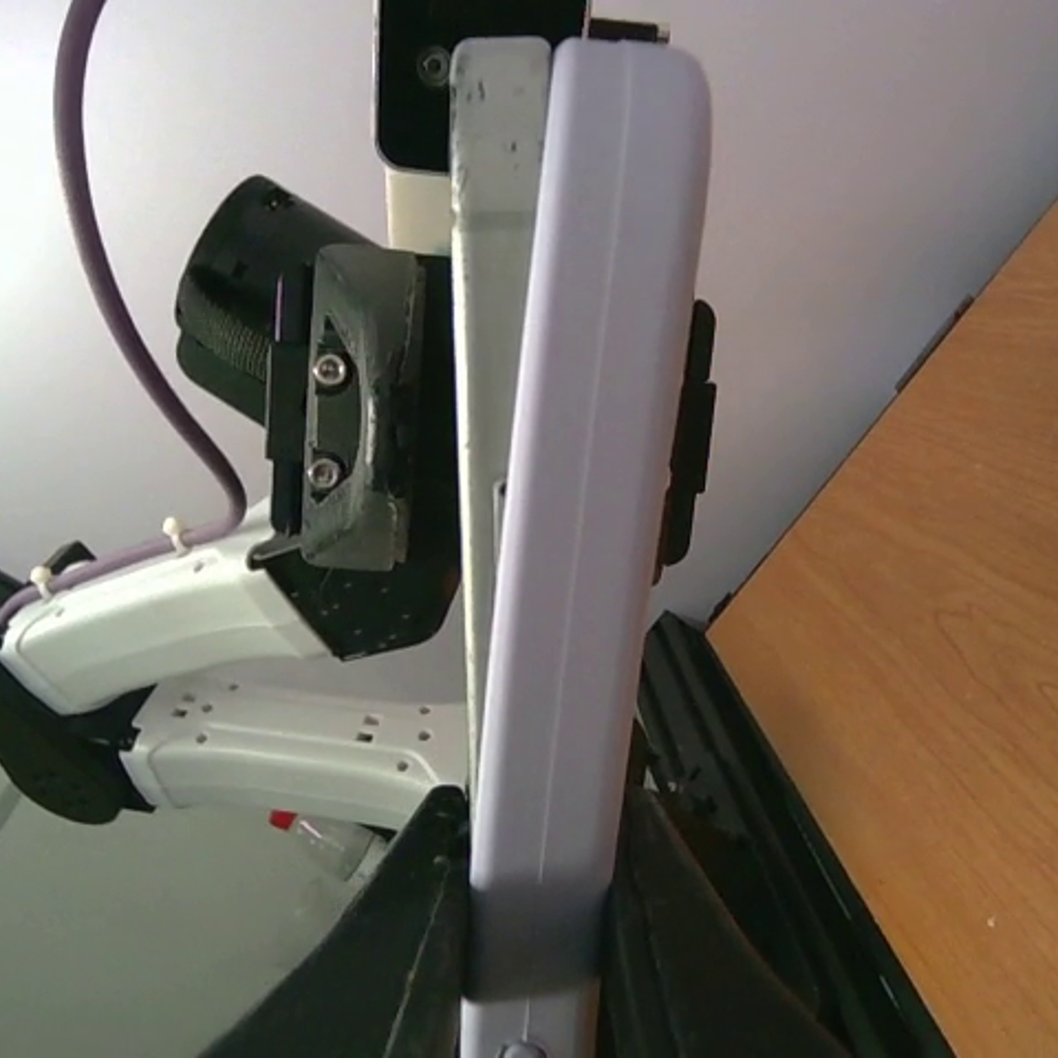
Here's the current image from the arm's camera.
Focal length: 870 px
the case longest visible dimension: 83 mm
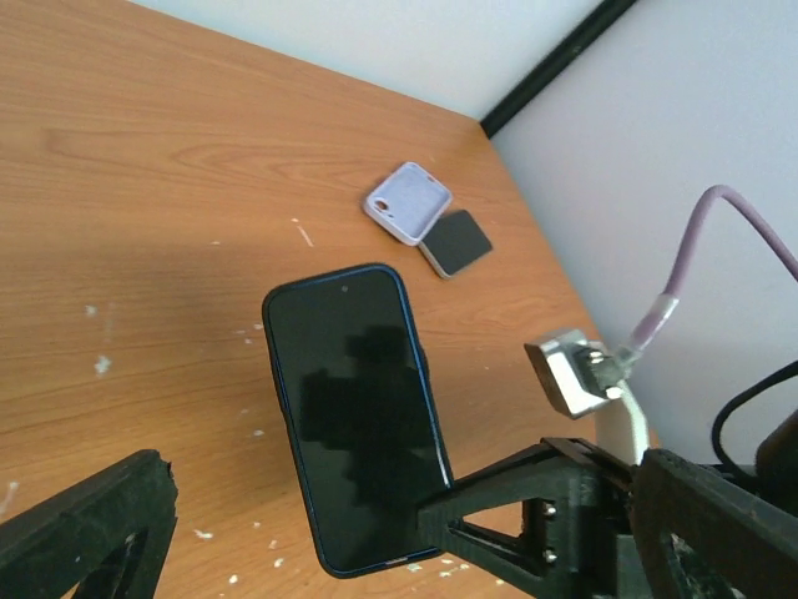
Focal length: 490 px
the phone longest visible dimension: 151 mm
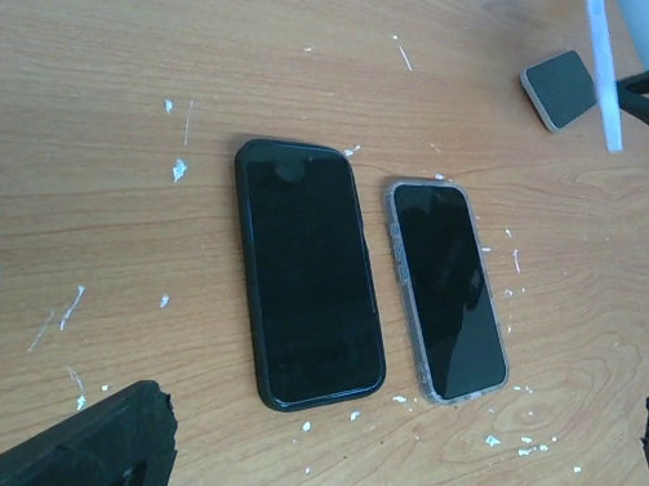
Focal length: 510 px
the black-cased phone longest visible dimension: 152 mm
